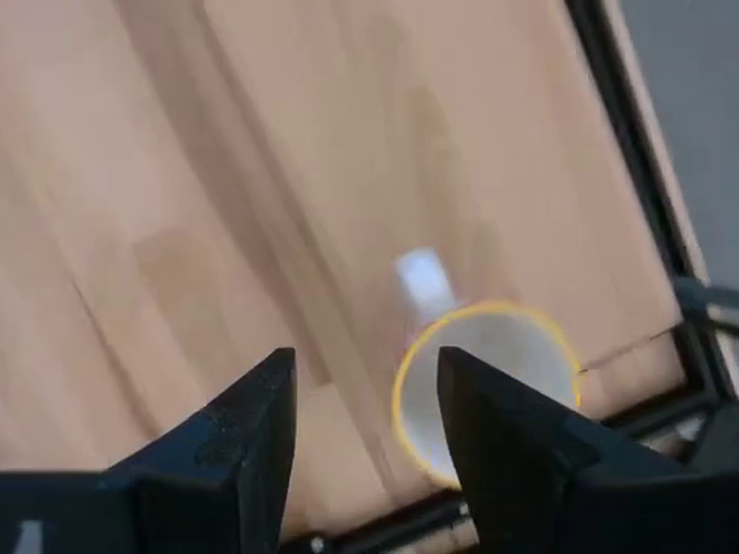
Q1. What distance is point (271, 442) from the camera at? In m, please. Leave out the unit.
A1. 0.075

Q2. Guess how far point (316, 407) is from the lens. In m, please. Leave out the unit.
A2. 0.380

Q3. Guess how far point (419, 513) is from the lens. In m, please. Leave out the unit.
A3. 0.400

